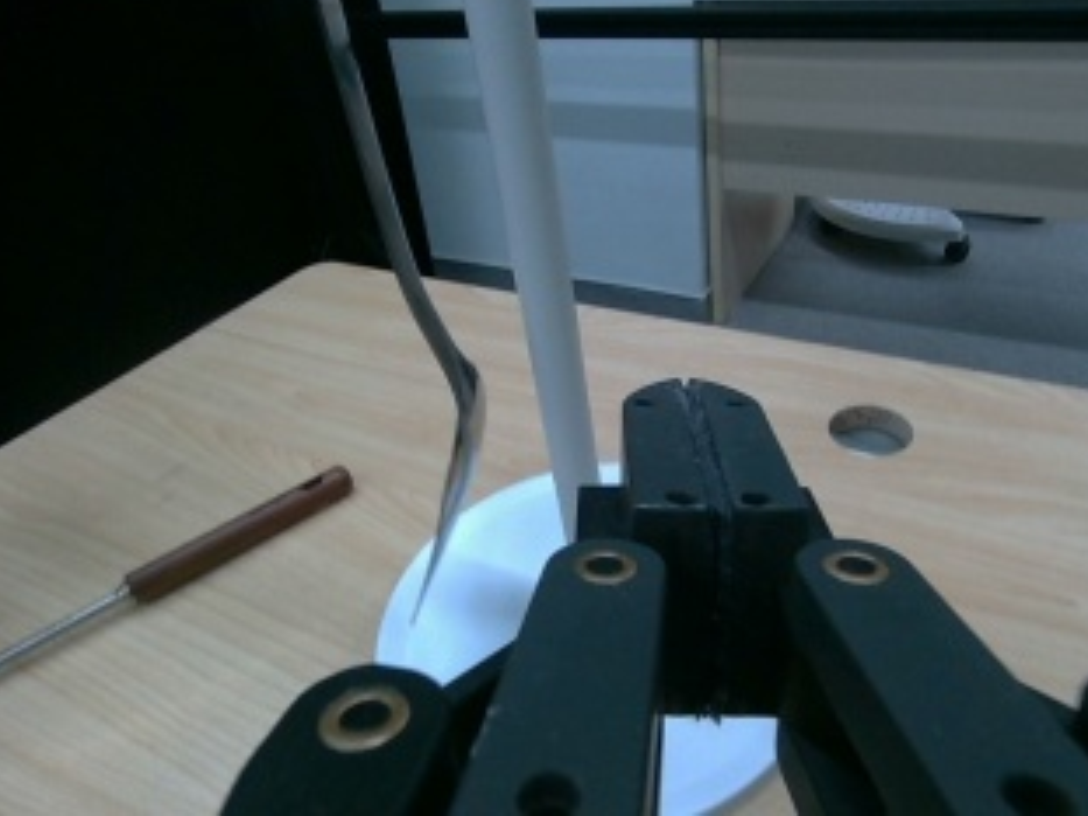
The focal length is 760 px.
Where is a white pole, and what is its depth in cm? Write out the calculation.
Position in the image: (533, 239)
Edge pixels: (511, 258), (566, 250)
Span in pixels = √((566 − 511)² + (258 − 250)²) = 56 px
Actual span ≈ 1.8 cm
Depth = focal length × actual span ÷ span in pixels = 760 × 1.8 ÷ 56 = 24.4 cm
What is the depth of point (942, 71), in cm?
125.4
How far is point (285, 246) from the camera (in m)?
1.745
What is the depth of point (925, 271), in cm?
183.0
